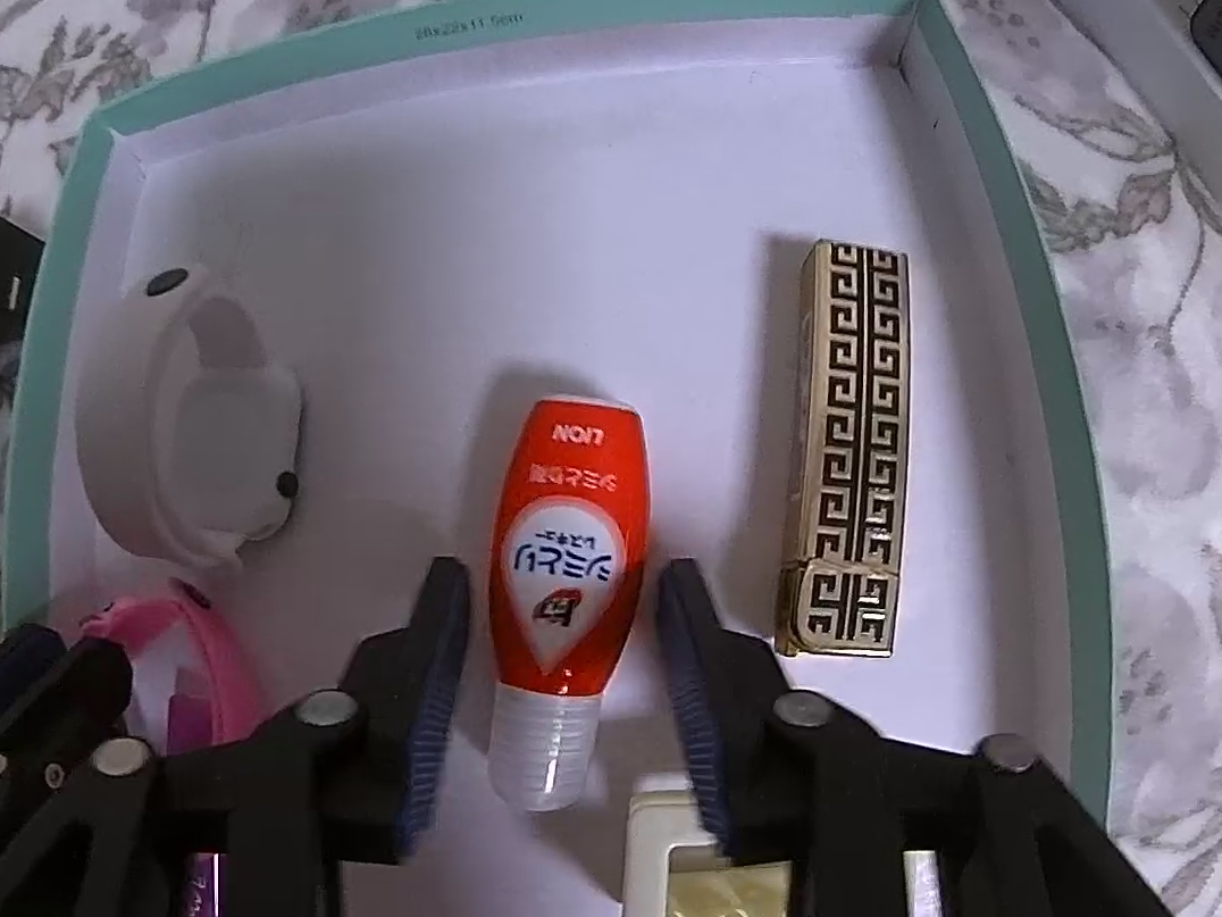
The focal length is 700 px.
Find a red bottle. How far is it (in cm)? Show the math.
Position in the image: (568, 538)
Endpoints: (485, 593), (634, 617)
Apparent span = sqrt((634 - 485)**2 + (617 - 593)**2) = 151 px
True span ~ 2.7 cm
Distance = focal length * true span / apparent span = 700 * 2.7 / 151 = 12.5 cm
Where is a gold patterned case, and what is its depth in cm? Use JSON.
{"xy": [852, 447], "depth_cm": 12.1}
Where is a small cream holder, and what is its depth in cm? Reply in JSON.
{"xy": [704, 901], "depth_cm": 9.1}
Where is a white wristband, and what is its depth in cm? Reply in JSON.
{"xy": [182, 424], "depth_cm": 11.8}
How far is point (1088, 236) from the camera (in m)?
0.141
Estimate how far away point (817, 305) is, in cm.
12.9
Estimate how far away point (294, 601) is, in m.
0.142
